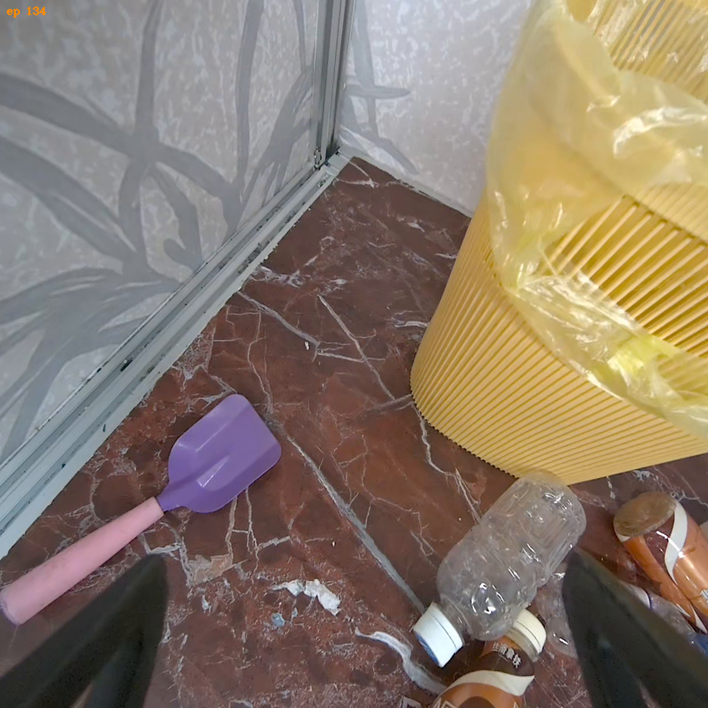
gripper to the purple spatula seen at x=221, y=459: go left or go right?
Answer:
For alignment with the purple spatula seen at x=221, y=459, the direction of travel is left.
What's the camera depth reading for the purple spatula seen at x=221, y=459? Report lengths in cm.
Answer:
The camera sees the purple spatula seen at x=221, y=459 at a depth of 33.3 centimeters.
